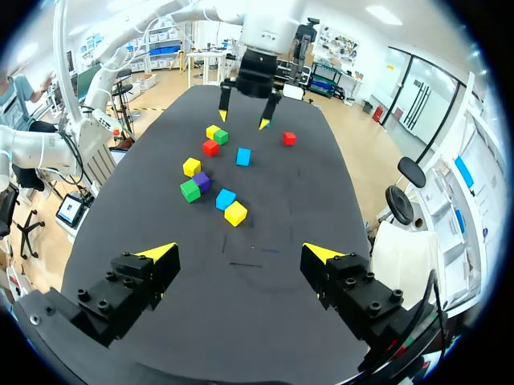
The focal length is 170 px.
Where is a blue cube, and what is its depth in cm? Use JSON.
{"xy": [226, 198], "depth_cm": 32.4}
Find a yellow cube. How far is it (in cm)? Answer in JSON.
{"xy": [236, 212], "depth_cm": 30.8}
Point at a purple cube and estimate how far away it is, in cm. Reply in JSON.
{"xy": [202, 180], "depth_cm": 34.1}
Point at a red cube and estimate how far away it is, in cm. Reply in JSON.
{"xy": [211, 147], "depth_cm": 41.0}
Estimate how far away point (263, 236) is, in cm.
31.8
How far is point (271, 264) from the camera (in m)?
0.28
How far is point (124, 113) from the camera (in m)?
1.25
